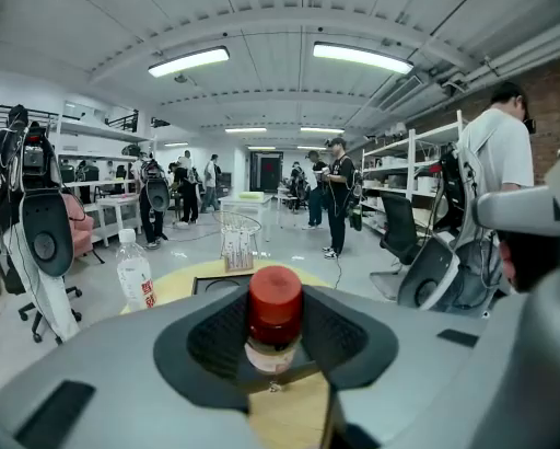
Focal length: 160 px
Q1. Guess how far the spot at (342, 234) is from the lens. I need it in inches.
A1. Maybe 88.8 inches.

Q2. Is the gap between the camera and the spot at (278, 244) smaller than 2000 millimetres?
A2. No

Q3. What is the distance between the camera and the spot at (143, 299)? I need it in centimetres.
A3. Roughly 25.2 centimetres from the viewpoint.

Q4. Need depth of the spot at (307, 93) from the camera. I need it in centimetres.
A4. The spot at (307, 93) sits about 269.4 centimetres away.

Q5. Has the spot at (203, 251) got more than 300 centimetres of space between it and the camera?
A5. No

